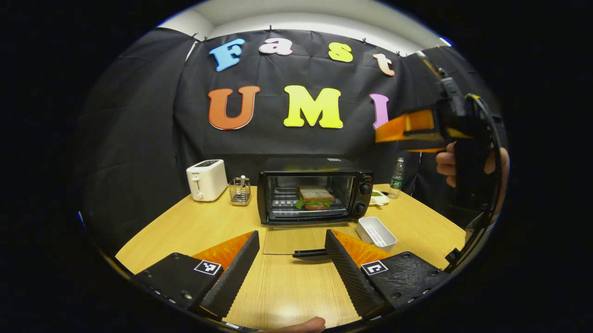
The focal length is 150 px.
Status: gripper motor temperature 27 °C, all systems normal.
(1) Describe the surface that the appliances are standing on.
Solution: a light wooden table
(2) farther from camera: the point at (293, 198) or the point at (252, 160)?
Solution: The point at (252, 160) is farther.
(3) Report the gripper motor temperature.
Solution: The gripper motor temperature is 27 °C.
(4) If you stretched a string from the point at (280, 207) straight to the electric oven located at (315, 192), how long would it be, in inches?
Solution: Straight line: 5.0 inches.
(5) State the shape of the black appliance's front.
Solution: a wide rectangle
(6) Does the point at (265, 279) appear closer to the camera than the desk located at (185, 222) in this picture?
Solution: yes
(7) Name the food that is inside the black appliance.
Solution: sandwich
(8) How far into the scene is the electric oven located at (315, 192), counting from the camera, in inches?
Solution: About 18.6 inches.
